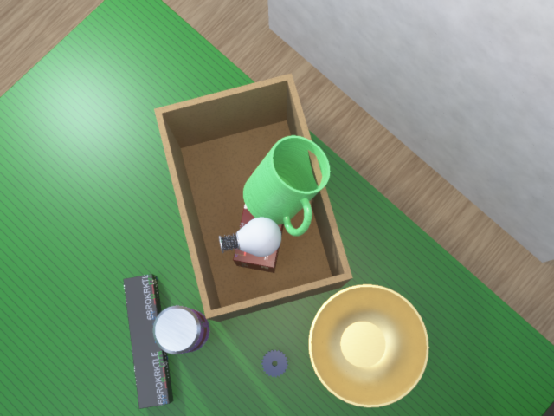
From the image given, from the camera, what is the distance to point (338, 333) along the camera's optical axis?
0.973 metres

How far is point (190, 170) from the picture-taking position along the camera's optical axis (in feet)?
3.382

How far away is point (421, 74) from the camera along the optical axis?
137.8 cm

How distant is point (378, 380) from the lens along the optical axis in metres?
0.950

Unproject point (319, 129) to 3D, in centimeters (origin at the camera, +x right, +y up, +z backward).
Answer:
(12.1, 22.2, -177.3)

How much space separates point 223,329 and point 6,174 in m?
0.443

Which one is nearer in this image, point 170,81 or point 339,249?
point 339,249

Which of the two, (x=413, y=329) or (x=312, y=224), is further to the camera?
(x=312, y=224)

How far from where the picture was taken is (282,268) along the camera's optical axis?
0.997m

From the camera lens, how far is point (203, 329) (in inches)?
35.53

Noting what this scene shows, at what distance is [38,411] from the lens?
0.959 m

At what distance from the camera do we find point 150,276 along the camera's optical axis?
96.0 cm

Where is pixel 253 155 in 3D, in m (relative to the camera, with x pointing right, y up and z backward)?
(-0.039, 0.087, -1.035)

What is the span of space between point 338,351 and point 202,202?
32.0 cm

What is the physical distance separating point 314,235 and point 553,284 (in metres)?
0.971

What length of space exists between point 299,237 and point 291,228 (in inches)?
5.52

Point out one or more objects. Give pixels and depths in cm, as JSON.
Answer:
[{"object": "can", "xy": [180, 330], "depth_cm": 86.2}, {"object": "gear", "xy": [271, 367], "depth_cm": 95.0}, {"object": "bulb", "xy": [254, 237], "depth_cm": 84.8}, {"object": "bowl", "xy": [369, 346], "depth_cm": 97.0}]

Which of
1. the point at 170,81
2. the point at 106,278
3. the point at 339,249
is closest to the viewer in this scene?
the point at 339,249
